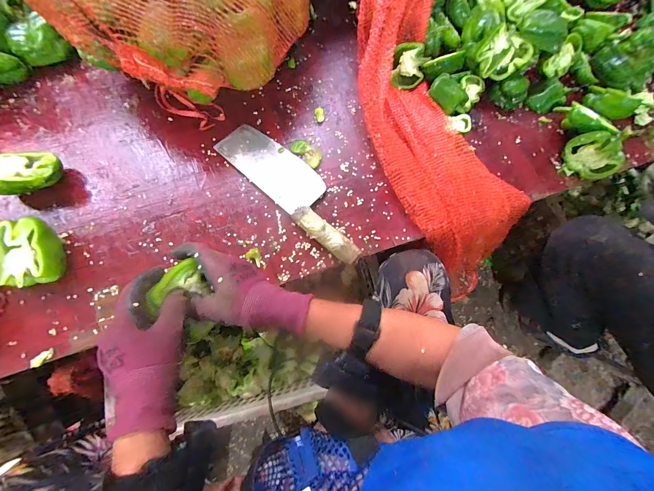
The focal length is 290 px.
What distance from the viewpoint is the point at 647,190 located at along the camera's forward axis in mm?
490

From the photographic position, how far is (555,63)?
55.3cm

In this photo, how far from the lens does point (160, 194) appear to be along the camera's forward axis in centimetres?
50.2

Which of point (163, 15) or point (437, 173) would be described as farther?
point (437, 173)

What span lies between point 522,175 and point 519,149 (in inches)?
2.09

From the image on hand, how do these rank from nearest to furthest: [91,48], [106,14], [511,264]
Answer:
[106,14]
[91,48]
[511,264]

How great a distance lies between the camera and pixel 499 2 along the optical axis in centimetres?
53.4

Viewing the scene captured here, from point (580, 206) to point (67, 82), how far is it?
1.087 meters

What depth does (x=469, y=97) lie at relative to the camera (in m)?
0.548

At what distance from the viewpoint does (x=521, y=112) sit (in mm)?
566

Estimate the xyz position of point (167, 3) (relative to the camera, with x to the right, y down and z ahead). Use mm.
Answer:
(-205, -312, 378)

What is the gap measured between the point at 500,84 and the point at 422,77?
0.146 metres

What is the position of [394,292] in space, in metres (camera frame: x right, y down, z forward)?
(0.088, 0.061, 0.383)

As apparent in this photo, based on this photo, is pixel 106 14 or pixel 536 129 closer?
pixel 106 14

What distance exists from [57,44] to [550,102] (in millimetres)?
931

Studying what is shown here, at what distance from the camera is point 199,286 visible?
36.1 cm

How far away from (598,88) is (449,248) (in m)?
0.395

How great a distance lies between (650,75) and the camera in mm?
537

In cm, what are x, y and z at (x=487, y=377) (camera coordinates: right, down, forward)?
(14.8, 12.2, 27.2)

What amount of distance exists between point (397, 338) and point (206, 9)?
483mm

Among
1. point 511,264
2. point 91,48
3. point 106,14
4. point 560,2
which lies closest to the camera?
point 106,14

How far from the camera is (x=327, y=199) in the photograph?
514 millimetres
